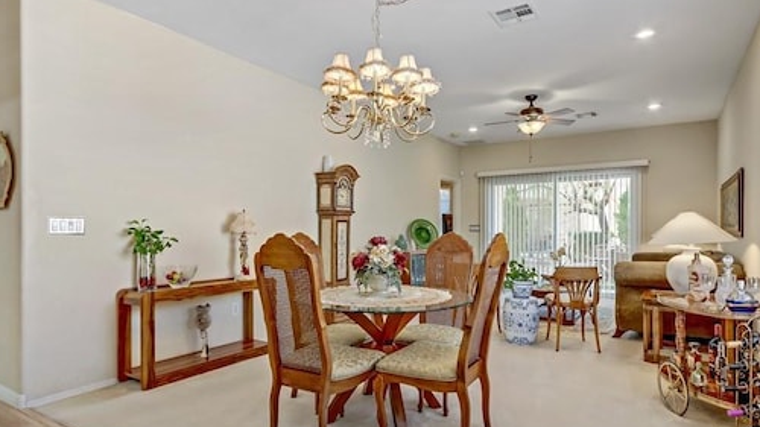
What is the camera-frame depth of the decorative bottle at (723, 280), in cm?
301.2
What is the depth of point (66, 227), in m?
3.150
